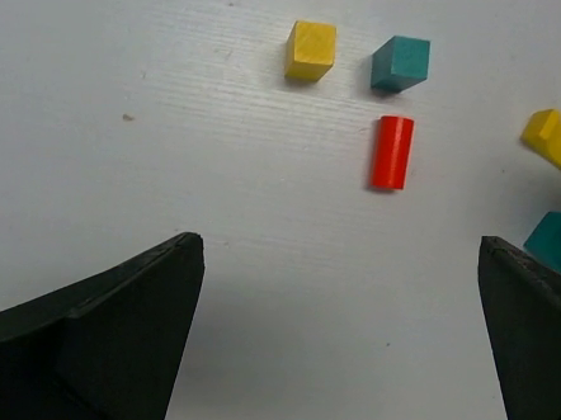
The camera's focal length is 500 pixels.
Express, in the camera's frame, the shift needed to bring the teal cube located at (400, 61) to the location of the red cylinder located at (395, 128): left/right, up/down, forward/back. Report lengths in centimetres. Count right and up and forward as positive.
(-0.1, -3.9, 3.0)

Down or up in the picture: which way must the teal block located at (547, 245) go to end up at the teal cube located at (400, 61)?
up

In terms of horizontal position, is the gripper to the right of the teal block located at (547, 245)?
Nope

